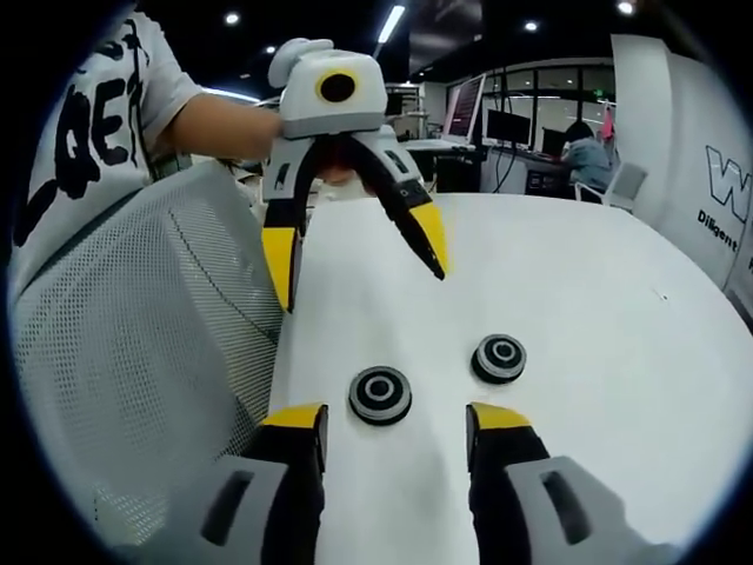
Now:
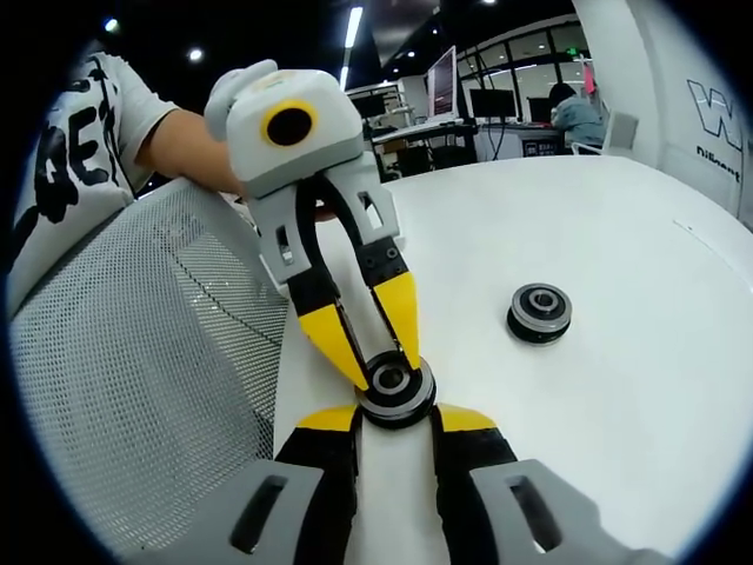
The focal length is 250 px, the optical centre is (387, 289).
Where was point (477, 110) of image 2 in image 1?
[491, 130]
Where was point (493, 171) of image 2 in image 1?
[495, 203]
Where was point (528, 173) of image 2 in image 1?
[529, 211]
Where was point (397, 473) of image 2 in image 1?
[371, 464]
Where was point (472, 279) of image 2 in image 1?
[451, 317]
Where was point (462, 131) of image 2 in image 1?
[472, 156]
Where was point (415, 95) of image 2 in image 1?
[434, 103]
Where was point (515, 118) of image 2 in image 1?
[527, 146]
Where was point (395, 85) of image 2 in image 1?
[417, 88]
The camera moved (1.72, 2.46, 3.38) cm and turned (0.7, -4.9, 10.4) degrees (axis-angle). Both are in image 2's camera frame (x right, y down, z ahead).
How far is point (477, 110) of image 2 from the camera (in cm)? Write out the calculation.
Match in image 1: (491, 130)
Lens distortion: too large to triangulate
Depth by eye ≈ 181.3 cm
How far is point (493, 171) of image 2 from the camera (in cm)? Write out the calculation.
Match in image 1: (495, 203)
Lens distortion: too large to triangulate
Depth by eye ≈ 46.2 cm
